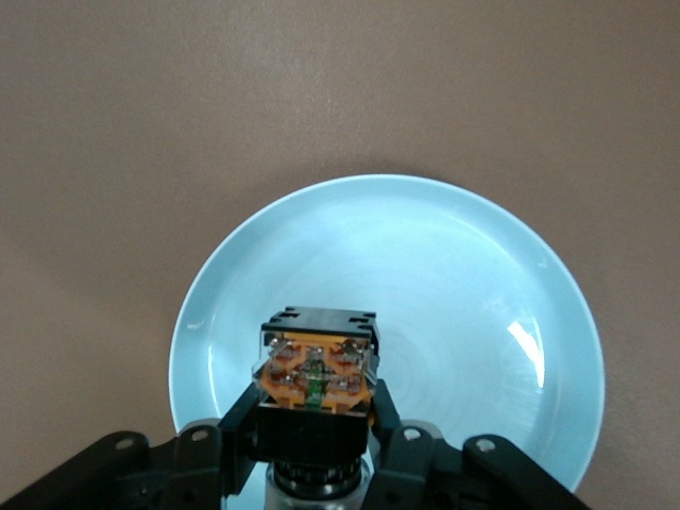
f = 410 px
What's the depth to the spot at pixel <574, 142>? Answer: 7.0 inches
what depth is the spot at pixel <466, 312> at Answer: 7.3 inches
Could you estimate how far the spot at pixel <227, 199> is from the camera? Answer: 7.6 inches
What's the range from the camera to the spot at pixel <198, 389>? Answer: 7.5 inches
Estimate the distance from the camera to the spot at pixel <147, 137>. Answer: 7.5 inches
depth of the spot at pixel <417, 489> Answer: 3.5 inches
What's the depth to the spot at pixel <248, 359>? Answer: 7.6 inches
